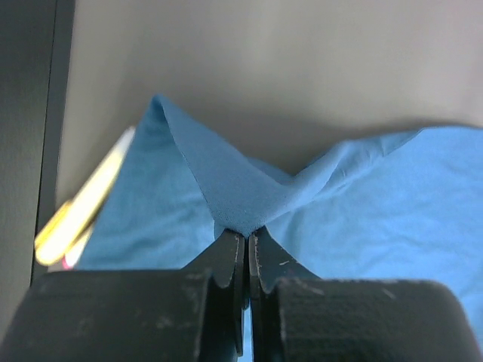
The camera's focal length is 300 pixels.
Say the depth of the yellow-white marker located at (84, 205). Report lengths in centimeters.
Looks like 21 cm.
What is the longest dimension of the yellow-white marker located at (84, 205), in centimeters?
Estimated 10 cm.
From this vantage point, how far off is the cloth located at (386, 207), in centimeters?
Its depth is about 29 cm.
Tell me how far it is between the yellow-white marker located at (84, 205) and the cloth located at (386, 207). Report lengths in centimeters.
27 cm or so.
